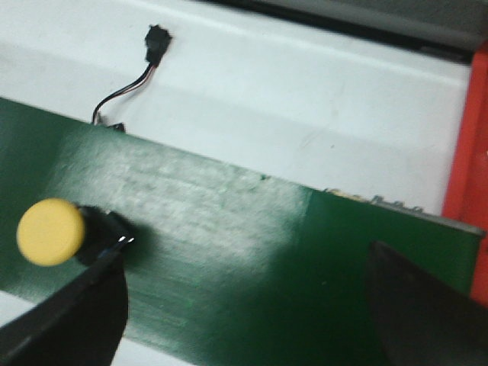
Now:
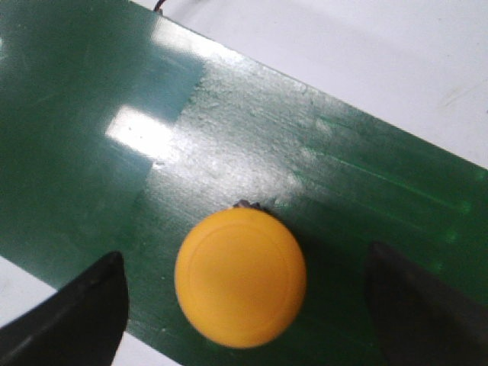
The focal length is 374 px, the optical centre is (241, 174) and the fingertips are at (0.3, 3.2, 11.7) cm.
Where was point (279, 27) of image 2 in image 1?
[184, 111]
